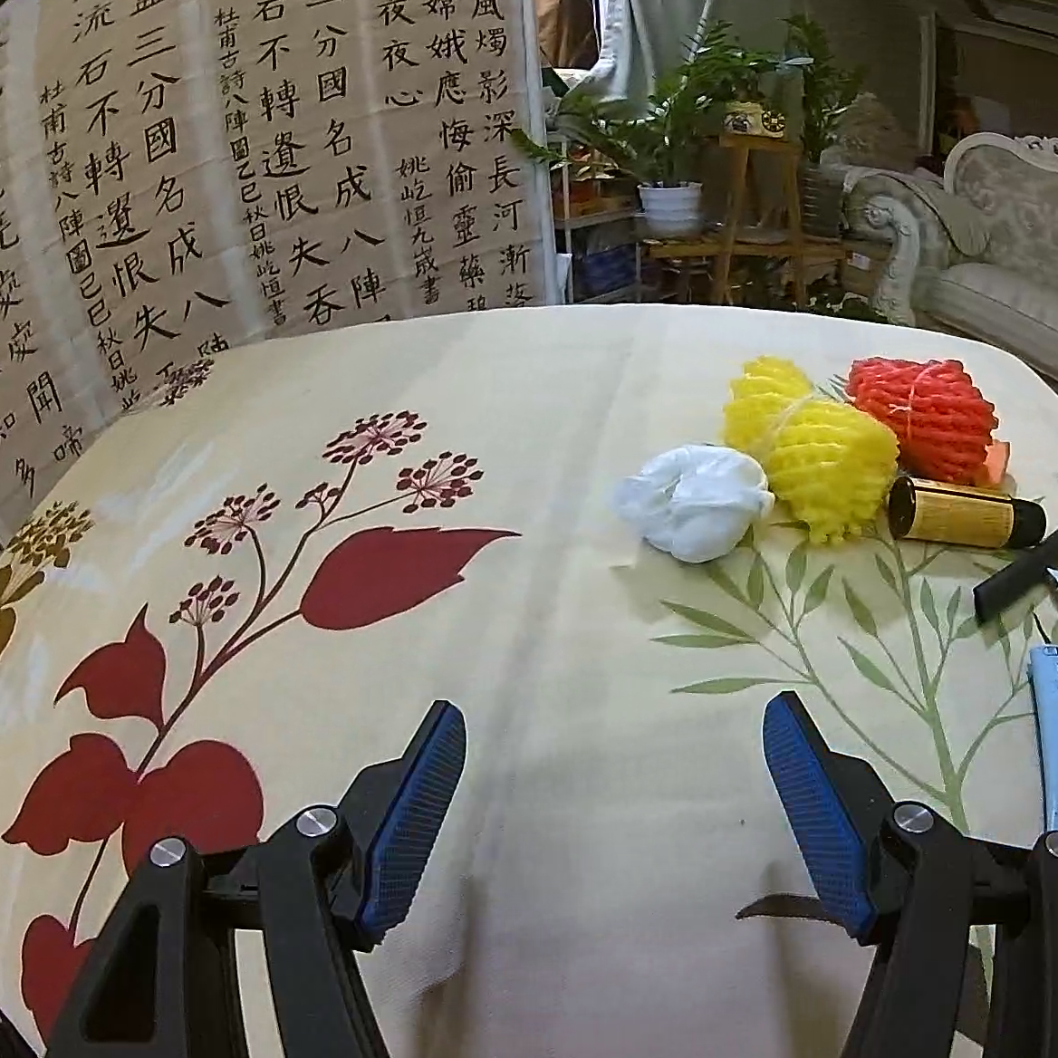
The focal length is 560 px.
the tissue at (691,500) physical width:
4.4 centimeters
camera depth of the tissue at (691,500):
17.6 centimeters
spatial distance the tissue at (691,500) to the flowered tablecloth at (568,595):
5.2 centimeters
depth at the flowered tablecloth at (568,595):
18.8 centimeters
